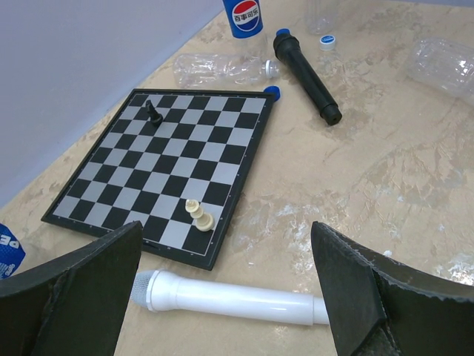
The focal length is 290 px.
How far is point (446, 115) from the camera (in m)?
0.42
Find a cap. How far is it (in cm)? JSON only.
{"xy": [326, 41], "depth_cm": 55.4}
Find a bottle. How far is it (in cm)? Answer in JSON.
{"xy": [196, 70], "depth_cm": 56.8}
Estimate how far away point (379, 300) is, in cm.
7.6
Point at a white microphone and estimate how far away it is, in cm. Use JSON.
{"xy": [160, 291], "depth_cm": 32.6}
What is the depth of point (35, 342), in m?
0.07
